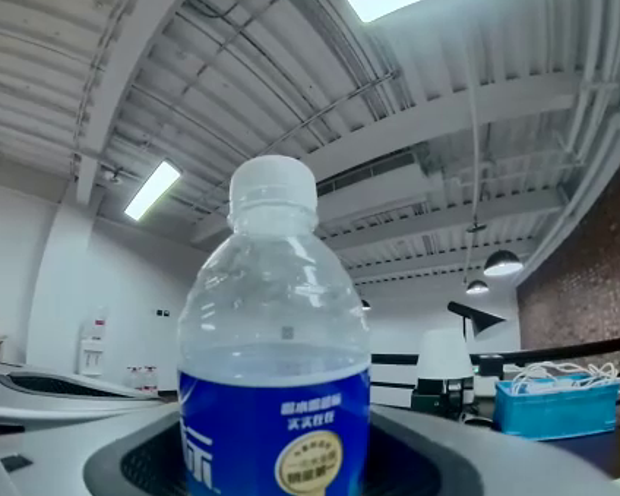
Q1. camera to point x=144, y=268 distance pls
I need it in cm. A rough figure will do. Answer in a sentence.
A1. The camera sees point x=144, y=268 at a depth of 261 centimeters.

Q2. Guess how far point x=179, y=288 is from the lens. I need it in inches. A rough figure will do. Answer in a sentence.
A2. Point x=179, y=288 lies at roughly 117 inches from the camera.

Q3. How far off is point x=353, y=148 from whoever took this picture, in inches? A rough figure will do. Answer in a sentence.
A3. Point x=353, y=148 has a depth from the camera of 77 inches.

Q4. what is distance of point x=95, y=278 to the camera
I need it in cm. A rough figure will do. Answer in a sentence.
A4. From the lens, point x=95, y=278 is about 204 centimeters away.

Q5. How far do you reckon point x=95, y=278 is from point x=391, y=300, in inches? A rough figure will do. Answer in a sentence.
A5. The 3D distance between point x=95, y=278 and point x=391, y=300 comes to 225 inches.

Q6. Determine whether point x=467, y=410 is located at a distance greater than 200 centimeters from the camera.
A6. No

